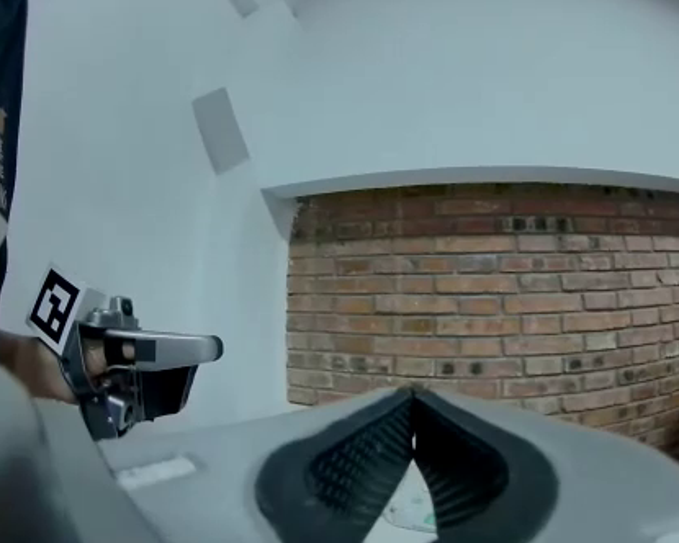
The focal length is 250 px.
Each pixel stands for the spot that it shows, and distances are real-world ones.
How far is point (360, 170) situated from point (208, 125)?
50.4 centimetres

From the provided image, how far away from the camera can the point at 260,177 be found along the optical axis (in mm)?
767

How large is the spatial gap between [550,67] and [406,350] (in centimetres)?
100.1

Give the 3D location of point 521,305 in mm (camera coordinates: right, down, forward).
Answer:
(489, 96, 552)

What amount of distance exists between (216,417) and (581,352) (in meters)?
1.015

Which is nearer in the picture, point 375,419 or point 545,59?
point 375,419

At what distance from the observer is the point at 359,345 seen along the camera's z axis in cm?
72.3

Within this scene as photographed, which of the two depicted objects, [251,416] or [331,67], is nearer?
[251,416]

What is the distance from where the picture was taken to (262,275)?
0.777m

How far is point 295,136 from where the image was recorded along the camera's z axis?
743 millimetres

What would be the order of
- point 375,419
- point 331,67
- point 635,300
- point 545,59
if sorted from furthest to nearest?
point 331,67, point 545,59, point 635,300, point 375,419

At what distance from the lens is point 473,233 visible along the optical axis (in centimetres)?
63.4

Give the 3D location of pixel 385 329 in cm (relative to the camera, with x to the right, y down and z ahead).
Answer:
(12.8, 16.9, 69.9)

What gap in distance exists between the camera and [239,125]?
679 mm

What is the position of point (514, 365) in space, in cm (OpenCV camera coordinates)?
(46.1, 26.6, 53.5)

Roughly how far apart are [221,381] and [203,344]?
1.671 ft

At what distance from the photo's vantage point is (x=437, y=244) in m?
0.673

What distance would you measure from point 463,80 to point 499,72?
122mm

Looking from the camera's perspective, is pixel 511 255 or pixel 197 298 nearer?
pixel 511 255

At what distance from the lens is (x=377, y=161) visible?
621 mm

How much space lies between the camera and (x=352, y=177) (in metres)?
0.660

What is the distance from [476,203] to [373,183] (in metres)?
0.314

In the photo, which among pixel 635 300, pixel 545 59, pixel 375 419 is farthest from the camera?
pixel 545 59
